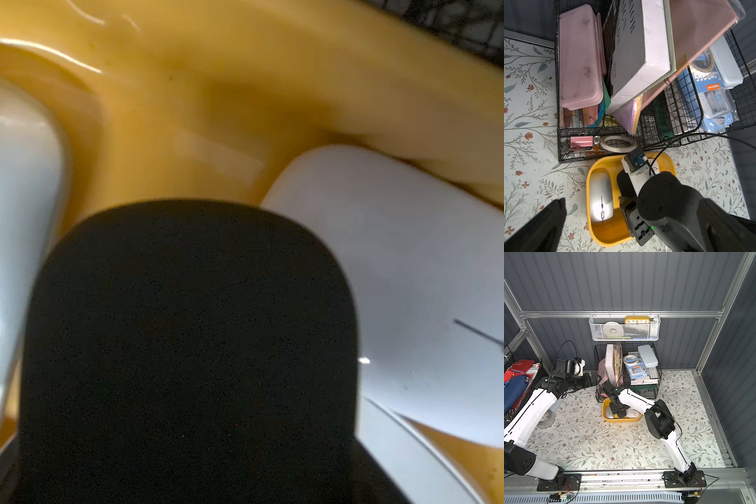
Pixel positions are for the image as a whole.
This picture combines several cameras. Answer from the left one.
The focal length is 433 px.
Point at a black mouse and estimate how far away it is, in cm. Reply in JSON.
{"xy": [189, 346], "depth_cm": 7.0}
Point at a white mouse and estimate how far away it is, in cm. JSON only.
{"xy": [456, 291], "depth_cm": 11.2}
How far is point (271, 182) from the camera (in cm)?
11.9
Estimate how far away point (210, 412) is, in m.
0.069
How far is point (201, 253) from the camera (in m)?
0.071
